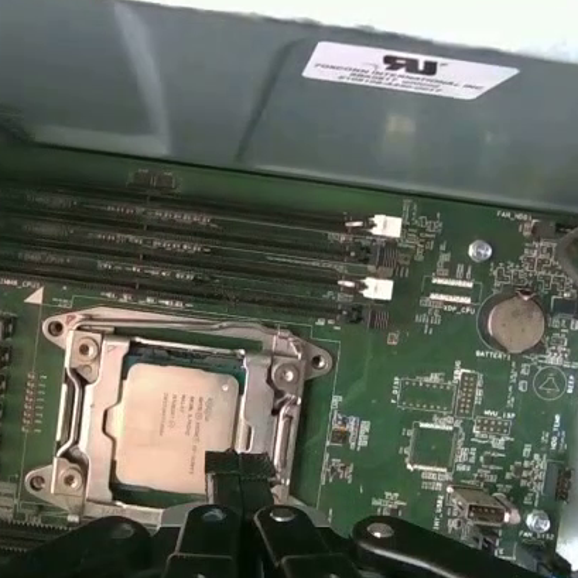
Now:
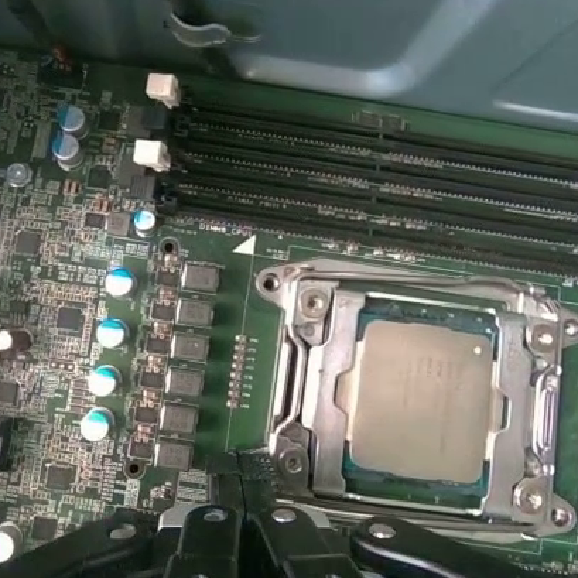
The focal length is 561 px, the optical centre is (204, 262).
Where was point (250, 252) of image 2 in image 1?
[39, 301]
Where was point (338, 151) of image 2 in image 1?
[113, 213]
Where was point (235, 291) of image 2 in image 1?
[27, 336]
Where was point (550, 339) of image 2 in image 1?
[291, 376]
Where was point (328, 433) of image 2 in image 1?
[98, 455]
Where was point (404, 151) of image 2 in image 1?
[173, 210]
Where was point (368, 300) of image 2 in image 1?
[133, 345]
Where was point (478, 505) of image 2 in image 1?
hidden
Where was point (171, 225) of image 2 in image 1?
out of view
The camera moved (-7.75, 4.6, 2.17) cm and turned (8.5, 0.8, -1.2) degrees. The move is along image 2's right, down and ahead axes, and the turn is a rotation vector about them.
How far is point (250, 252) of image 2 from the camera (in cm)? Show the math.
Same point in image 1: (39, 301)
Lens distortion: small
With the camera's turn undone = (39, 301) rotated by (-8.5, -0.8, 1.2) degrees = (25, 383)
Disparity in x = 25 - 250 = -225 px
Pixels from centre = 25 - 204 = -179 px
Depth = (focal length * move right - pixels from centre * move ahead) / disparity = (561 * (-7.75) - (-179) * 2.17) / (-225) = (-4347.75 - (-388.43)) / (-225) = -3959.32 / (-225) = 17.6 cm
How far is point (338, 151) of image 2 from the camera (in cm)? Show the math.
Same point in image 1: (113, 213)
Lens distortion: small
With the camera's turn undone = (113, 213) rotated by (-8.5, -0.8, 1.2) degrees = (105, 294)
Disparity in x = 105 - 338 = -233 px
Pixels from centre = 105 - 204 = -99 px
Depth = (focal length * move right - pixels from centre * move ahead) / disparity = (561 * (-7.75) - (-99) * 2.17) / (-233) = (-4347.75 - (-214.83)) / (-233) = -4132.92 / (-233) = 17.7 cm
